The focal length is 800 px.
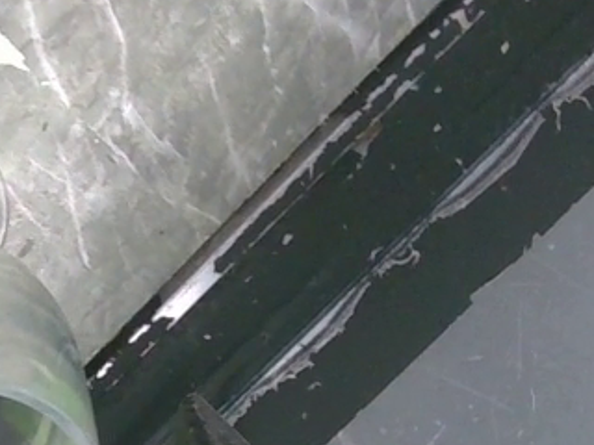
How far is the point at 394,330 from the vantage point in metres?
0.39

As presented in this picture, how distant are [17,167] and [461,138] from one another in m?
0.19

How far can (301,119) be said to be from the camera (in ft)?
1.10

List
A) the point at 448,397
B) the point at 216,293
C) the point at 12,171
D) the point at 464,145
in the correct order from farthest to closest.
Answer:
the point at 448,397 → the point at 464,145 → the point at 216,293 → the point at 12,171

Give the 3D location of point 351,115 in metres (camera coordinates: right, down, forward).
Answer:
(0.020, -0.042, 0.344)

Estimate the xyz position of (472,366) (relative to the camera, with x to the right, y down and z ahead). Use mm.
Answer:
(83, 71, 416)

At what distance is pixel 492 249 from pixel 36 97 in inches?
8.61

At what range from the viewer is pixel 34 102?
0.930 ft

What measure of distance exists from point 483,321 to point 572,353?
6.2cm

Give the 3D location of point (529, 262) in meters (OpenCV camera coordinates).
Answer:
(0.105, 0.020, 0.408)

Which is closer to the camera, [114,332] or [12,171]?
[12,171]

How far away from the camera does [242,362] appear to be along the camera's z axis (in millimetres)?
356

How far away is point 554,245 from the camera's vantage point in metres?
0.41

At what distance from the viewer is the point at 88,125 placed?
0.29 m

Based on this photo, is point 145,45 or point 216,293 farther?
point 216,293

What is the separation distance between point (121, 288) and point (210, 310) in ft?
0.14

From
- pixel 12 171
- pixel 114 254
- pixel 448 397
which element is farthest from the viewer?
pixel 448 397

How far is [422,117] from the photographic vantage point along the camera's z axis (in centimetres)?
35.8

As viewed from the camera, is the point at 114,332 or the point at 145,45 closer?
the point at 145,45

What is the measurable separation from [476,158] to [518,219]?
1.56 inches

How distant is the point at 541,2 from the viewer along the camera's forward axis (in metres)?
0.36

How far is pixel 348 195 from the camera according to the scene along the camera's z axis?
355 mm

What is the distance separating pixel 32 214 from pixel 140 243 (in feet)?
0.15
